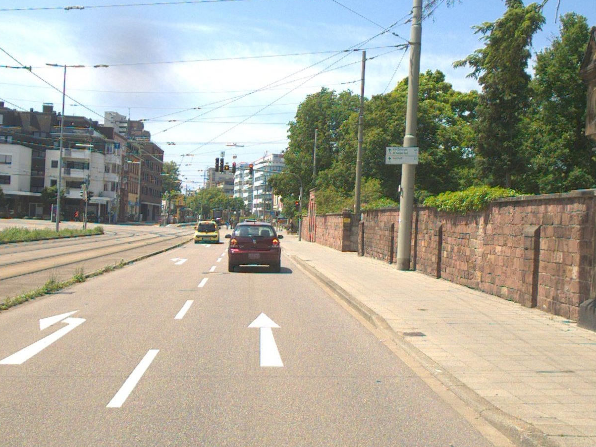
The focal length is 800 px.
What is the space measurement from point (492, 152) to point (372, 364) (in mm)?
28682

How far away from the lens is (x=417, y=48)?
81.2 ft

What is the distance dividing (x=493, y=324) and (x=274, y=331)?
10.5ft

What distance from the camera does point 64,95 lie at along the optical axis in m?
49.6

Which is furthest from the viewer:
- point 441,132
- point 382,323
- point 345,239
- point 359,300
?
point 441,132

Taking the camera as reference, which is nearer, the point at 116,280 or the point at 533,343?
the point at 533,343

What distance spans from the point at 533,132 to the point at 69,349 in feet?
169

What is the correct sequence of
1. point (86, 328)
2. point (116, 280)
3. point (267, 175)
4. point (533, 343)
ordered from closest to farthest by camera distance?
point (533, 343) → point (86, 328) → point (116, 280) → point (267, 175)

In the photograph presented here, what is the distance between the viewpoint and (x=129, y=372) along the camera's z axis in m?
8.09

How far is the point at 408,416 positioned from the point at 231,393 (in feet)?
5.32

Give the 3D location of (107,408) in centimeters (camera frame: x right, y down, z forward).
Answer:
(-157, 145, 653)

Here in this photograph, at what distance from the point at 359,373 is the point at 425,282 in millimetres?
11002

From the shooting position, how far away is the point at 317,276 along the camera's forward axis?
21894 millimetres

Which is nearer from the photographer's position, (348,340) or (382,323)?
(348,340)

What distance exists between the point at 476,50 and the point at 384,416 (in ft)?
25.4

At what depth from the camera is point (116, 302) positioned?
14685 mm

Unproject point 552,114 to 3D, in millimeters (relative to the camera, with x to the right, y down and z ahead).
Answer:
(17621, -7200, 55859)

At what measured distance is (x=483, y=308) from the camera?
13.6 metres

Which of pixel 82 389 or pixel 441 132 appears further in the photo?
pixel 441 132

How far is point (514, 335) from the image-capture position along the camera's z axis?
10603mm

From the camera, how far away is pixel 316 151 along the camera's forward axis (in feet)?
248

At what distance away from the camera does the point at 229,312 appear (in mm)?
13247

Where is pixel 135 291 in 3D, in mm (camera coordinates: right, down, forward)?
(-3419, 1364, 16704)
